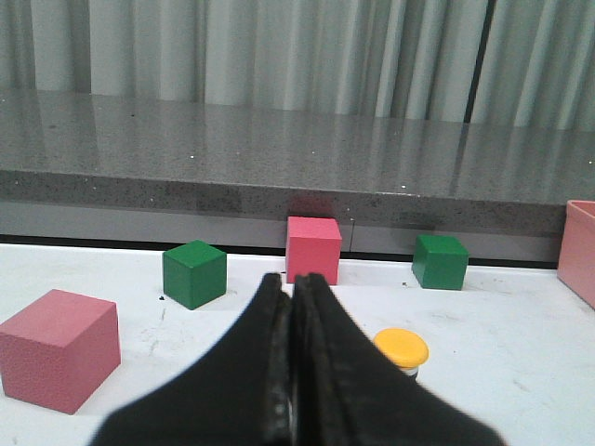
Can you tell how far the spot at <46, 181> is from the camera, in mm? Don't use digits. Five hundred forty-nine millimetres.
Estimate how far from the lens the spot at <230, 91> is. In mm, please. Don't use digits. One thousand one hundred forty-one millimetres.
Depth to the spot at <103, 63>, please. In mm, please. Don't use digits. One thousand ninety-nine millimetres.
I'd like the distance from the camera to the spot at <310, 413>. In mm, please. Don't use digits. Eighty-one millimetres.
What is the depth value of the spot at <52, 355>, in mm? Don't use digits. Three hundred seventeen millimetres.
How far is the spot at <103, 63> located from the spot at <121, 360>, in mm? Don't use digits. Nine hundred seven millimetres.
